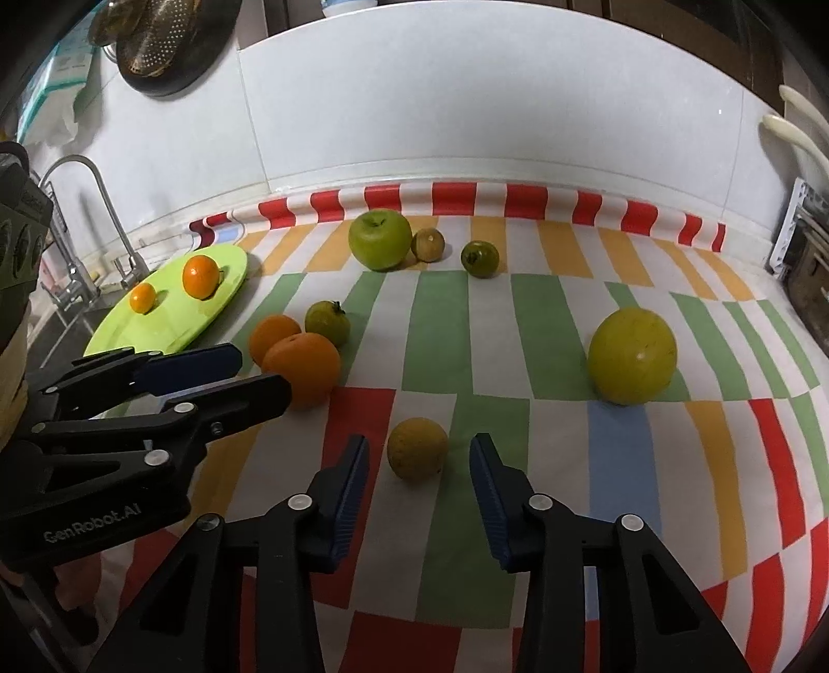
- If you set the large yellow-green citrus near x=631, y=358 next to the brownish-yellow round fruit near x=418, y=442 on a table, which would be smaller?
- The brownish-yellow round fruit
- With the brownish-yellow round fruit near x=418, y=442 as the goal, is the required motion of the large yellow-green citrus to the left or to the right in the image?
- Left
